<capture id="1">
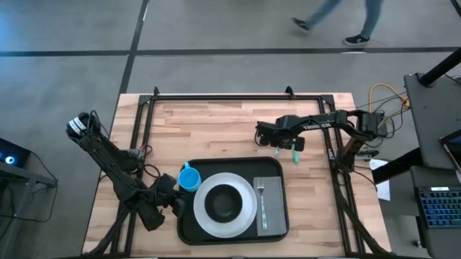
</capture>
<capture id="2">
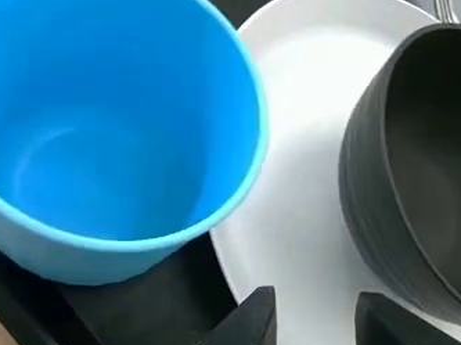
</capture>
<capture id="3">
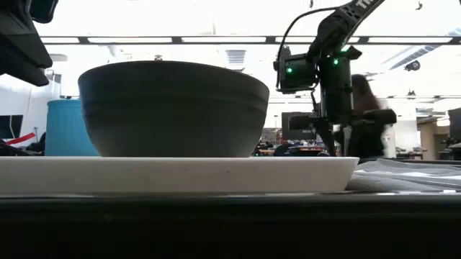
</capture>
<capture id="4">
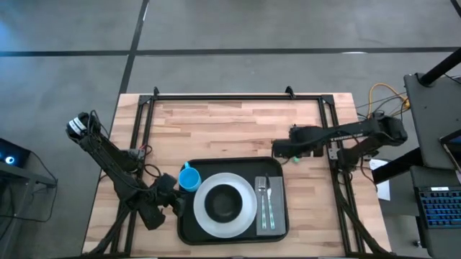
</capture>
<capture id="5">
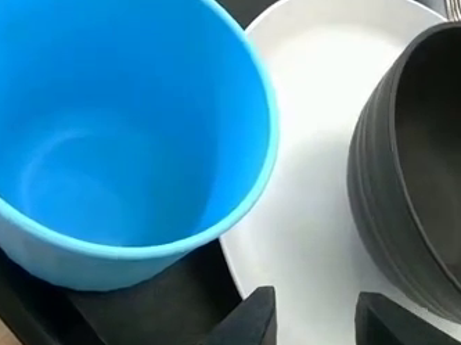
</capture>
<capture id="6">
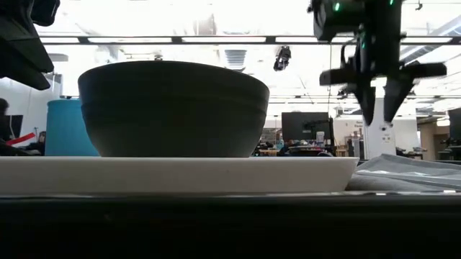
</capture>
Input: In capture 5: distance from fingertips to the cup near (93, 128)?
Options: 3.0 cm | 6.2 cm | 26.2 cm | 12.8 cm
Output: 12.8 cm
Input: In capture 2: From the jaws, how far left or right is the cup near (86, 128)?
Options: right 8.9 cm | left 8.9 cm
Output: left 8.9 cm
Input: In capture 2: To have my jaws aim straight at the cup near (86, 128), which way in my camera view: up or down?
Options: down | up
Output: up
